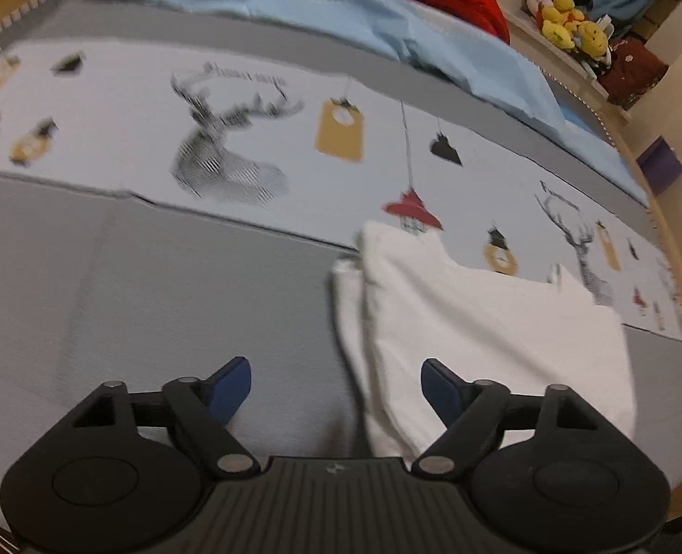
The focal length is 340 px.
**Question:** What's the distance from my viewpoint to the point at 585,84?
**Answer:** 104.5 cm

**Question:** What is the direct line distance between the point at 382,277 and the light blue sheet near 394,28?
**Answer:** 57.1 cm

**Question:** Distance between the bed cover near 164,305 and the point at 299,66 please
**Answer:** 42.5 cm

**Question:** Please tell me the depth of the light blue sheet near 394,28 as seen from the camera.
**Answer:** 56.3 cm

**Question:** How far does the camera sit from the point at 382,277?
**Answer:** 31.2 cm

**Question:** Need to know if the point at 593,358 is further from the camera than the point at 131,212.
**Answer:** Yes

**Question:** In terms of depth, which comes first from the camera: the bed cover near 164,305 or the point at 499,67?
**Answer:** The bed cover near 164,305

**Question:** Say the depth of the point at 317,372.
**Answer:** 28.0 cm

